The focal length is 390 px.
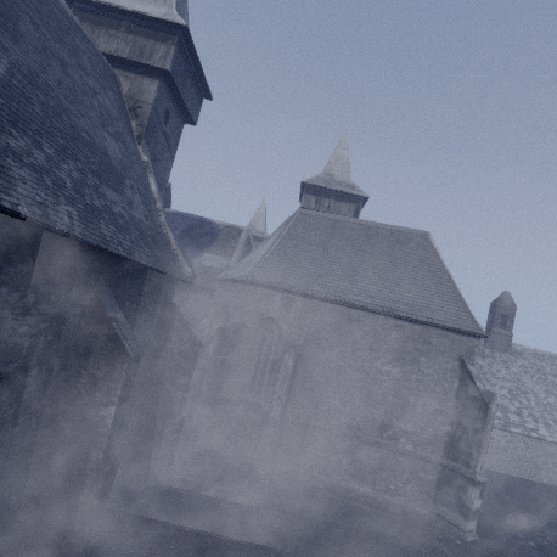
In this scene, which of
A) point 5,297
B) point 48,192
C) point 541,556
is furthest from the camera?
point 541,556

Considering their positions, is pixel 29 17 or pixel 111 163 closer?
pixel 29 17

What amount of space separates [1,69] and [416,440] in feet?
53.2

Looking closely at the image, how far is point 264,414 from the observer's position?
16.2 meters

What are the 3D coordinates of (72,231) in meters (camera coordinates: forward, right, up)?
(6.92, -3.51, 0.78)

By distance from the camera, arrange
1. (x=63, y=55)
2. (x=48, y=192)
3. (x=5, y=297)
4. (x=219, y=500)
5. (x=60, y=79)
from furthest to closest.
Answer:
(x=219, y=500)
(x=63, y=55)
(x=60, y=79)
(x=48, y=192)
(x=5, y=297)

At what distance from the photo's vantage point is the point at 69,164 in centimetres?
846

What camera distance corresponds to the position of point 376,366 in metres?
15.6

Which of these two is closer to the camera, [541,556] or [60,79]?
[60,79]

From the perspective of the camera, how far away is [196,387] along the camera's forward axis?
1846 centimetres

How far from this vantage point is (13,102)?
714 centimetres

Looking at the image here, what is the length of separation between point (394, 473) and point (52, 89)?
16.1 meters

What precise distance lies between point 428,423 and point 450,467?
1.69 metres

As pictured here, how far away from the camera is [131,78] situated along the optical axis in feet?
47.4

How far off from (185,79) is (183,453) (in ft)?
48.0

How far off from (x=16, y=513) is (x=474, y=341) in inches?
590

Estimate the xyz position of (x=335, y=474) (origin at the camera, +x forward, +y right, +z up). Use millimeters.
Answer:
(15185, 2316, -7954)

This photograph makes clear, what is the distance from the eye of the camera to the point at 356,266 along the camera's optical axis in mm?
17756

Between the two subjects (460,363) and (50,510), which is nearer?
(50,510)

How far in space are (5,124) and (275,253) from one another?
41.9ft

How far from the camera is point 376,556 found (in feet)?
37.4

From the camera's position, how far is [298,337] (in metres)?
16.2

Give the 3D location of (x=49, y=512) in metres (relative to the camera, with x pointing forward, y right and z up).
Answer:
(8.42, -4.92, -5.08)
